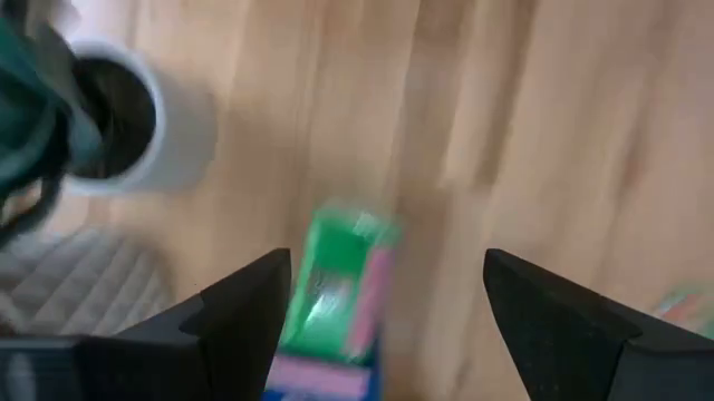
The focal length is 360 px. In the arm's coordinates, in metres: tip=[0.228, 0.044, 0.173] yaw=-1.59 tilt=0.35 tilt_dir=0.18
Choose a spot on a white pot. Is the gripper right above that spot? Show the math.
White pot: at (123, 117)
Going straight down, the gripper lands at: (390, 241)
Gap right in the picture ≈ -0.168 m
Gap up in the picture ≈ 0.074 m
Picture right, in the arm's axes = (cos(yaw), sin(yaw)) = (cos(-1.59), sin(-1.59)) = (-0.019, -1.000)
Picture up, in the arm's axes = (-sin(yaw), cos(yaw)) = (1.000, -0.019)
Move = gap right × picture right + gap up × picture up = -0.168 × (-0.019, -1.000) + 0.074 × (1.000, -0.019) = (0.077, 0.167) m
Target = tip + move = (0.228, 0.044) + (0.077, 0.167) = (0.305, 0.211) m
Length of the move = √(0.077² + 0.167²) = 0.184 m
Lined up (within 0.02 m)? 0.184 ≥ 0.02, so no
